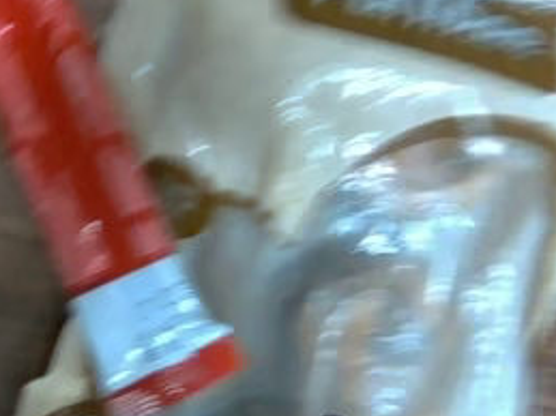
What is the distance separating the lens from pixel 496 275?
0.554 feet

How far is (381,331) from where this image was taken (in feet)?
0.542

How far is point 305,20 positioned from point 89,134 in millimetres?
57

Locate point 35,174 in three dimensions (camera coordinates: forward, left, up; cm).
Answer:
(16.2, 5.8, 0.8)

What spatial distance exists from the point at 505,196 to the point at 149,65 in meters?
0.091

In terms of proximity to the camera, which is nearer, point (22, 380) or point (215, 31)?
point (215, 31)

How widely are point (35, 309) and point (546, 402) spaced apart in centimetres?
14.5

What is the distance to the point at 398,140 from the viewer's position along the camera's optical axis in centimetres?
16.3

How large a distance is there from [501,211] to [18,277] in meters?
0.124

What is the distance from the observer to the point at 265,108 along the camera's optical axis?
0.531ft

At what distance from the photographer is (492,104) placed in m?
0.168

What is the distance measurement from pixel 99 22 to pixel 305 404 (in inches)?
4.34

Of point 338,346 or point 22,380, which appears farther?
point 22,380

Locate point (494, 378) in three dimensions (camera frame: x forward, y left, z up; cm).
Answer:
(17.1, -5.1, -4.0)

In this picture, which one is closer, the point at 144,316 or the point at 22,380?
the point at 144,316

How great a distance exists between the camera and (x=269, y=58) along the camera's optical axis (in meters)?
0.163

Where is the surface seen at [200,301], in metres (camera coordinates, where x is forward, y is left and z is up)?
(0.161, 0.018, -0.022)

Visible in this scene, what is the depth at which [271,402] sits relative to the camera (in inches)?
6.58

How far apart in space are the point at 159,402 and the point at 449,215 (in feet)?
0.260

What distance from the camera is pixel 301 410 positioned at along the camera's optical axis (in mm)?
167

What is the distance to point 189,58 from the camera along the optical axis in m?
0.166
